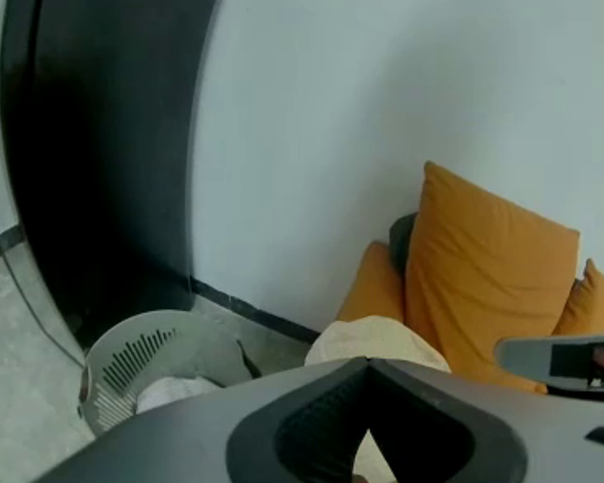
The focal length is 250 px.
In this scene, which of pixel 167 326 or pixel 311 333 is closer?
pixel 167 326

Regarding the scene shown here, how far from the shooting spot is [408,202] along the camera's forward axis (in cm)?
48.0

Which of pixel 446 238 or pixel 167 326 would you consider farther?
pixel 167 326

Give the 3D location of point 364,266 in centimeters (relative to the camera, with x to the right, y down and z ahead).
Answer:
(12.2, 4.9, 47.9)

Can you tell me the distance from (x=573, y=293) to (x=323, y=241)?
22.98 inches

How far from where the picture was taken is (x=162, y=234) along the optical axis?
0.62 metres

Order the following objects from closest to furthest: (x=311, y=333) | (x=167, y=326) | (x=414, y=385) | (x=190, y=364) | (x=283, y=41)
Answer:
1. (x=414, y=385)
2. (x=283, y=41)
3. (x=167, y=326)
4. (x=190, y=364)
5. (x=311, y=333)

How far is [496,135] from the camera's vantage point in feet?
1.18

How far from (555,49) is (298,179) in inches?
23.71

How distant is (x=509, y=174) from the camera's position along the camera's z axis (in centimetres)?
37.4

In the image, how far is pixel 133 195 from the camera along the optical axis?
47.8cm

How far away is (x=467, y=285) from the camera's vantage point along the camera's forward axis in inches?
12.31

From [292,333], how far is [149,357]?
426 mm

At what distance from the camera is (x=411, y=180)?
45.9cm

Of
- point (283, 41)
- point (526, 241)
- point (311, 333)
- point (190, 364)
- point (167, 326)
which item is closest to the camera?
point (526, 241)

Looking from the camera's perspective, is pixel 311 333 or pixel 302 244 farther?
pixel 311 333

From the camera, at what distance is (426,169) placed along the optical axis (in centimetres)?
35.6

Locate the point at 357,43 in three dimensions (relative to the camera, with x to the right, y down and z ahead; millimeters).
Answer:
(86, -372, 383)

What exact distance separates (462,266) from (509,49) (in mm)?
419

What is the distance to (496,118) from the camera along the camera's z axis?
13.66 inches

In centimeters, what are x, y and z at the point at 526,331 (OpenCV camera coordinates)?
(36.5, 15.6, 29.1)

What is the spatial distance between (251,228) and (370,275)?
1.188 feet

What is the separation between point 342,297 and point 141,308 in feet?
1.81
